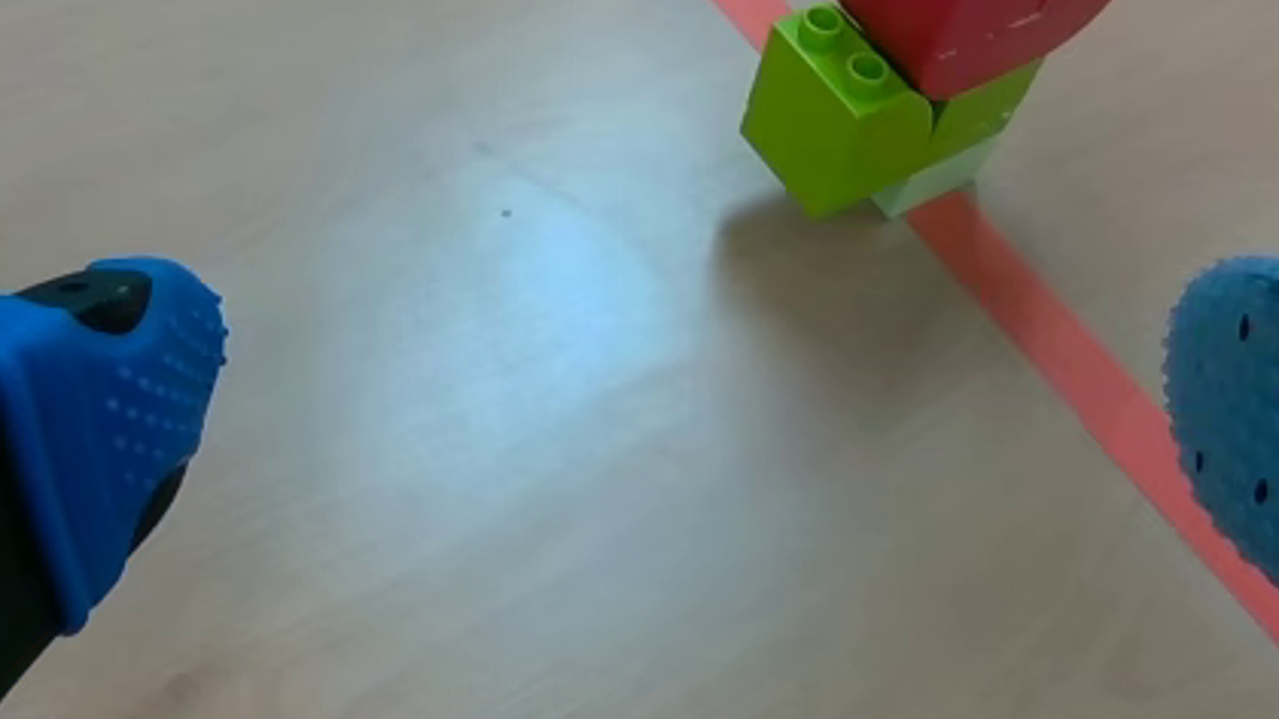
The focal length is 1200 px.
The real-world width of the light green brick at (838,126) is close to 4.4 centimetres.
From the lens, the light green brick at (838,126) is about 25.9 centimetres away.
